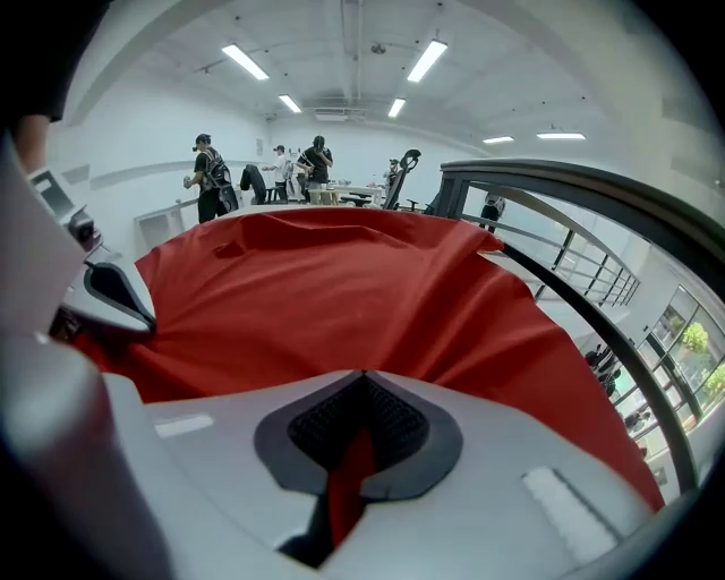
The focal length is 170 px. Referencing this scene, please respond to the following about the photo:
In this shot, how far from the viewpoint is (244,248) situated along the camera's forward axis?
0.26 m

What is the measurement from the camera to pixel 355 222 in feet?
1.19

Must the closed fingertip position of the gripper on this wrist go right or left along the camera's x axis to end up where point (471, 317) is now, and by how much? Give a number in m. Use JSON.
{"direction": "right", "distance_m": 0.122}

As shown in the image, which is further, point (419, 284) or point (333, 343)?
point (419, 284)

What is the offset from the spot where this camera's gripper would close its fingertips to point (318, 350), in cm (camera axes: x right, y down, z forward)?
(-3.0, -0.3, 2.3)

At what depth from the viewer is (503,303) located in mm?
189

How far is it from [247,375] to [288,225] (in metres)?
0.27

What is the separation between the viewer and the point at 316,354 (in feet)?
0.42

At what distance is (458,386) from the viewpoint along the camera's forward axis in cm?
11.8

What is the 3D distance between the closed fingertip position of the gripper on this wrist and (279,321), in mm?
87

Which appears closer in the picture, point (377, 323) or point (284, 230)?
point (377, 323)

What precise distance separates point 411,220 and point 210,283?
398mm

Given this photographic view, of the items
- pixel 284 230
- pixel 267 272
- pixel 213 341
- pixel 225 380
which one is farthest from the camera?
pixel 284 230

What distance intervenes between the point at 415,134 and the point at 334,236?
6.44 m

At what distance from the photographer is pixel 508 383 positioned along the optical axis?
0.350ft

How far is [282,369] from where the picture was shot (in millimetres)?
112

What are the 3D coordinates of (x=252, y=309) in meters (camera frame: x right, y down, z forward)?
(-0.115, 0.022, 0.155)

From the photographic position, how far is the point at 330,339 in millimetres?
139

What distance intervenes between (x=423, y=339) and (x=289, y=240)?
0.890 ft

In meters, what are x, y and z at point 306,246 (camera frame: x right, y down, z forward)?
(-0.105, -0.075, 0.294)

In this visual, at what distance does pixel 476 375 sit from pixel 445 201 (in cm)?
86.6

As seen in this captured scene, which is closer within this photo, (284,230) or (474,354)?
(474,354)

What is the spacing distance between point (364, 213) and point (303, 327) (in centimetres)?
30.8

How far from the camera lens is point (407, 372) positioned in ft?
0.40

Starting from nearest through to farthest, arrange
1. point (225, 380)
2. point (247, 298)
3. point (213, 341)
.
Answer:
point (225, 380) < point (213, 341) < point (247, 298)

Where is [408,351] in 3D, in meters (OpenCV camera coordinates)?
(0.036, 0.053, 0.136)
